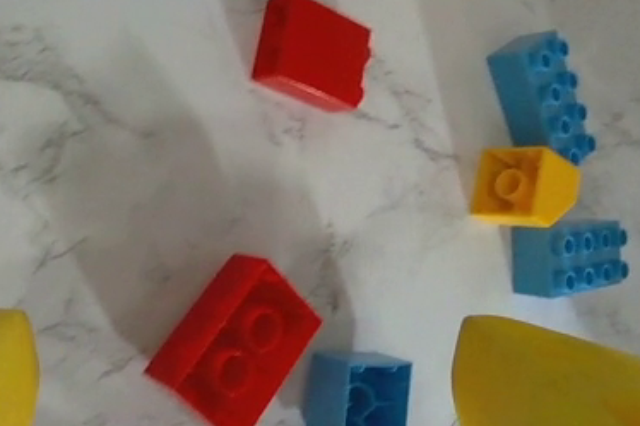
Which is closest to the pincers, the blue brick located at column 358, row 402 or the red brick located at column 233, row 344?
a) the blue brick
b) the red brick
b) the red brick

